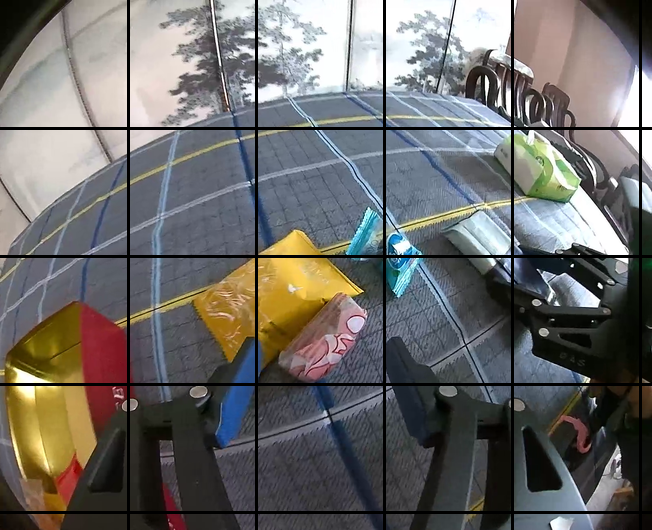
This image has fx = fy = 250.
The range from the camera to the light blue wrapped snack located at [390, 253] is 16.0cm.
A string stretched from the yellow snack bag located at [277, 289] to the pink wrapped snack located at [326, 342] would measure 4.8cm.
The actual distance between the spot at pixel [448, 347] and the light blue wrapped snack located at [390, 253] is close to 7.6cm.
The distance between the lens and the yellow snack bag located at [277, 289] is 15.1cm.
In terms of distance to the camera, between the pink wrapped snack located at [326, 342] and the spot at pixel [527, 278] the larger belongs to the spot at pixel [527, 278].
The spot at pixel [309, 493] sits 10.4cm from the camera.
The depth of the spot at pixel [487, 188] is 24.3cm.
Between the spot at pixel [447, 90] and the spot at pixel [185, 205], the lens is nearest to the spot at pixel [185, 205].
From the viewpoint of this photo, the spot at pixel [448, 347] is 15.1cm away.
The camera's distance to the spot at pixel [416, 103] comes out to 38.2cm.
